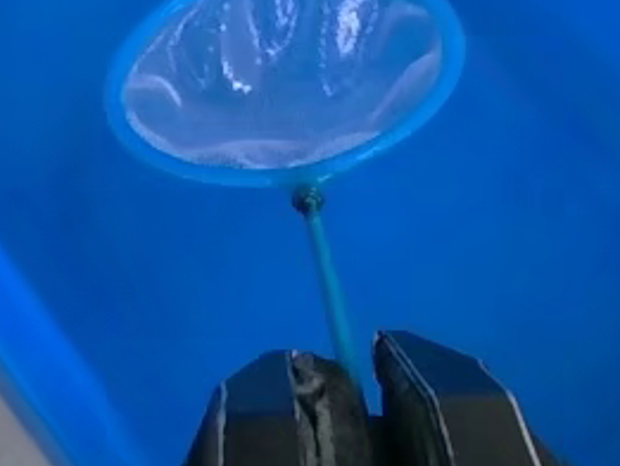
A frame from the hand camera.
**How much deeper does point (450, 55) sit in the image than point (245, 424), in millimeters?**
120 millimeters

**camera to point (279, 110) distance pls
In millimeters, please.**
193 millimeters

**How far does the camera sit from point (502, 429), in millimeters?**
71 millimeters

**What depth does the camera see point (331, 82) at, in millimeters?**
194 millimeters

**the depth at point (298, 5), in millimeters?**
198 millimeters

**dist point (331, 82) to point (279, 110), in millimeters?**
12 millimeters

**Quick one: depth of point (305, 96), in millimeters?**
194 millimeters

